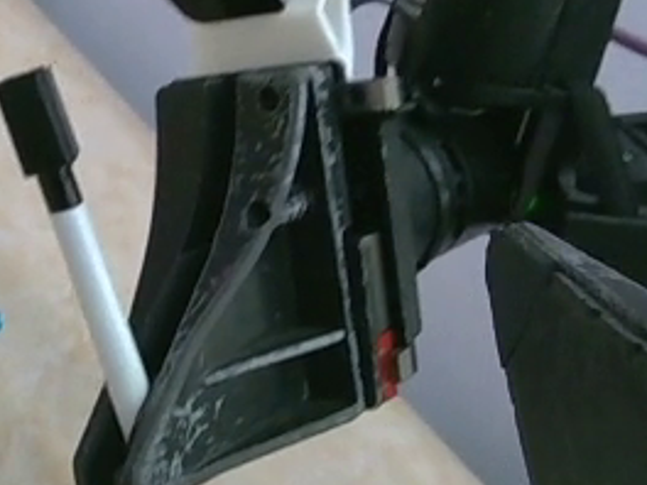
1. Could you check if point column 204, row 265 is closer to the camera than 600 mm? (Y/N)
Y
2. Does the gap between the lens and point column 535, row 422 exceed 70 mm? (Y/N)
Y
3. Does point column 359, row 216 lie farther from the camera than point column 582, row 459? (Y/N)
Y
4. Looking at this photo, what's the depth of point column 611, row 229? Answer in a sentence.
Its depth is about 341 mm.
